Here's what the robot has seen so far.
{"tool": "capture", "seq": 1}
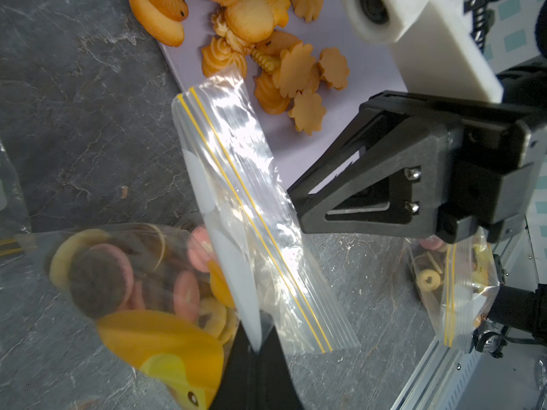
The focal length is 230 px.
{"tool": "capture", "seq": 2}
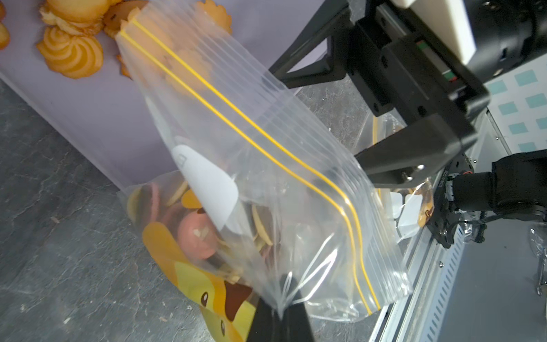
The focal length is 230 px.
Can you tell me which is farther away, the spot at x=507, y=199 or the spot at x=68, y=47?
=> Farther: the spot at x=507, y=199
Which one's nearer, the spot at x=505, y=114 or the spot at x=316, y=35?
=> Closer: the spot at x=316, y=35
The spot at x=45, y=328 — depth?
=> It's about 17.3cm away.
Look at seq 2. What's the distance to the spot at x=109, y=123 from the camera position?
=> Its depth is about 20.1cm.
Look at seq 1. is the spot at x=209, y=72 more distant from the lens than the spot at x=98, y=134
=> yes
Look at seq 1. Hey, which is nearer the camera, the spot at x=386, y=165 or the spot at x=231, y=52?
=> The spot at x=386, y=165 is in front.
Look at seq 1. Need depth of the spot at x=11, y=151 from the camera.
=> 12.5cm.
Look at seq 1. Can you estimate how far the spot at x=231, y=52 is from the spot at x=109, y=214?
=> Straight line: 15.3cm.
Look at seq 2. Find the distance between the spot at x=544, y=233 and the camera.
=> Depth: 62.0cm.
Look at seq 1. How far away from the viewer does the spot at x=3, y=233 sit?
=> It's about 12.2cm away.
